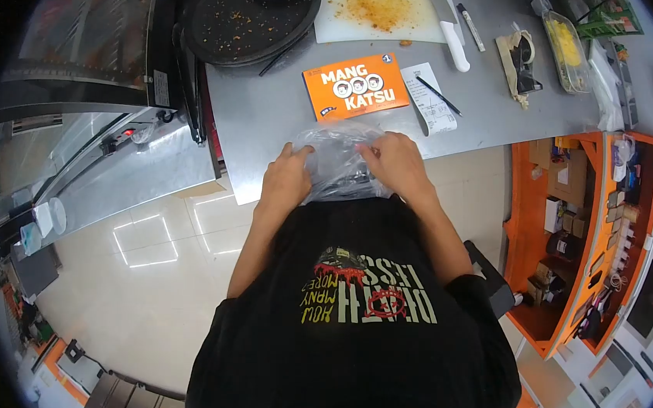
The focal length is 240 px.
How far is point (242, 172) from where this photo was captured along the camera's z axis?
0.482 m

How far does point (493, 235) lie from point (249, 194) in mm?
1755

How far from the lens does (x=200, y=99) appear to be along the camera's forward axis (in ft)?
1.418

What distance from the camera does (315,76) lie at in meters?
0.381

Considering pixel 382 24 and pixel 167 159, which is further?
pixel 167 159

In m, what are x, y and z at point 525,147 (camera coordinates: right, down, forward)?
(1.310, -0.392, 1.131)

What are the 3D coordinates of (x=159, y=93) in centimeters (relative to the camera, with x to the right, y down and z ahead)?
(-33.5, -21.9, 34.7)

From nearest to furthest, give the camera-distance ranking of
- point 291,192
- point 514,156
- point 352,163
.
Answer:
point 291,192 < point 352,163 < point 514,156

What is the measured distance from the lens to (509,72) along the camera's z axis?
403mm

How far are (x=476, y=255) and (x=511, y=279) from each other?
25.82 inches

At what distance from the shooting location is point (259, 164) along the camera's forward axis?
47.7cm

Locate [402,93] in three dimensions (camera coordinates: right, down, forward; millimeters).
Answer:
(137, -205, 391)

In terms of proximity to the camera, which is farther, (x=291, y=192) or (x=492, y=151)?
(x=492, y=151)

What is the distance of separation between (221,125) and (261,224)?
0.851ft

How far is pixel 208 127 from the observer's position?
0.459 m

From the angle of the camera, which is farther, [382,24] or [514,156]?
[514,156]

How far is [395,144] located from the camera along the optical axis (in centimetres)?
33.2

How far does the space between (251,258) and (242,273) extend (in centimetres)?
3.5

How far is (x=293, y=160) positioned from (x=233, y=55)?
258 mm

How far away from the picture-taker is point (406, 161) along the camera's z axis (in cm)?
32.6

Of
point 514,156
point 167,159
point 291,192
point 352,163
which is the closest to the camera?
point 291,192

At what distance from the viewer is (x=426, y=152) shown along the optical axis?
0.494m

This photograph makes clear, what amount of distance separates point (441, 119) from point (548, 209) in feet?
5.613
